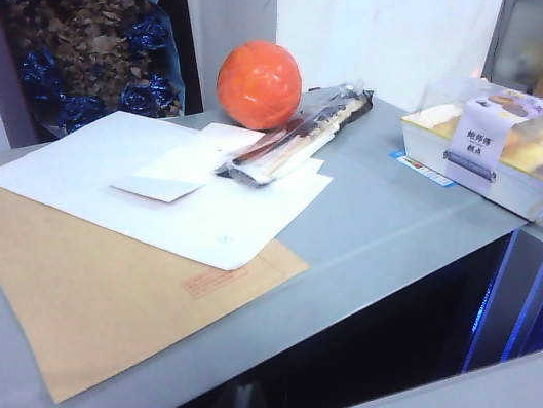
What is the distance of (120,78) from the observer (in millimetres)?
553

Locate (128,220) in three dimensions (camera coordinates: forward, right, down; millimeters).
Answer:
(300, -90, 10)

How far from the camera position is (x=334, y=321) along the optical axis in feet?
0.781

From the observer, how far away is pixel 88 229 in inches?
11.50

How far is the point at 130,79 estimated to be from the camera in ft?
1.836

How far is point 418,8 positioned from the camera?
76.4 cm

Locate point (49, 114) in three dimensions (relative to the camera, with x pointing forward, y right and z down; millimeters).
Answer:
(508, -235, -95)

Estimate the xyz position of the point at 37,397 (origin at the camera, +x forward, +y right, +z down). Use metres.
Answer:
(0.198, -0.097, 0.080)

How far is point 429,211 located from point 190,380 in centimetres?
20.1

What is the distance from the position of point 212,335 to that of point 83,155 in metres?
0.208

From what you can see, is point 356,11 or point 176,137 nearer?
point 176,137

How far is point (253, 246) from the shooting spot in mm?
284

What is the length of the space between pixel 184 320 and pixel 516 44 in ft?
3.611

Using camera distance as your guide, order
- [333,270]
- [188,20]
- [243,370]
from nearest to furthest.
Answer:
[243,370] < [333,270] < [188,20]

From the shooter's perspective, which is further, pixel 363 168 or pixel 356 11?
pixel 356 11

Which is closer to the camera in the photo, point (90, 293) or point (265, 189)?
point (90, 293)

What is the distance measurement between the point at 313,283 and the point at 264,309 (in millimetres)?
34

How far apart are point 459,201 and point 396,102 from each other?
0.558 meters

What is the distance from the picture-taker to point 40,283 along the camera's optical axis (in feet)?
0.831

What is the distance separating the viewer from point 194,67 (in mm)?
600

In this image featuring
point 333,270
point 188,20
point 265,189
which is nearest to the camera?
point 333,270

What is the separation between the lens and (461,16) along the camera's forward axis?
0.848m

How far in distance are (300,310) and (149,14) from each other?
17.78 inches
